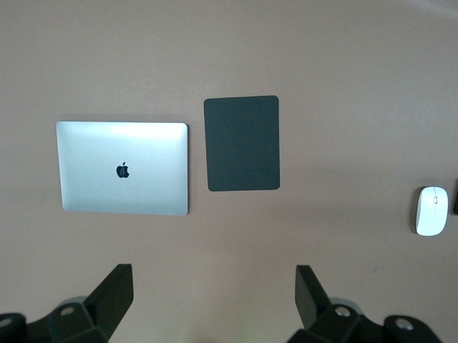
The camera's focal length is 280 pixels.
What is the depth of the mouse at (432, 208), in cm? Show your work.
Real span ≈ 11.1 cm
Endpoints: (430, 235), (434, 186)
Span in pixels = √((434 − 430)² + (235 − 186)²) = 49 px
Distance = focal length × real span ÷ span in pixels = 280 × 11.1 ÷ 49 = 63.4 cm
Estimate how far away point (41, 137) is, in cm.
64.1
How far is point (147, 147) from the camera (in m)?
0.62
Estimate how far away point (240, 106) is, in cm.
60.7
